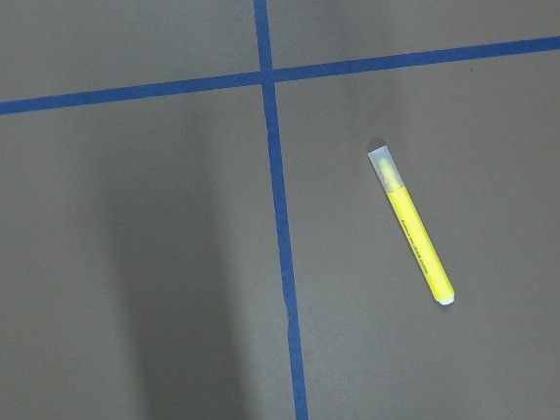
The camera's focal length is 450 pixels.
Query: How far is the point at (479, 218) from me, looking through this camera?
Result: 0.360 m
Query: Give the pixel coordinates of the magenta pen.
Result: I don't see a magenta pen.
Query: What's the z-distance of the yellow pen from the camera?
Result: 0.352 m
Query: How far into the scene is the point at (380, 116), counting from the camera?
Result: 0.356 m
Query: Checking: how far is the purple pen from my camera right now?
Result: I'd need a view that shows the purple pen, and this one doesn't.
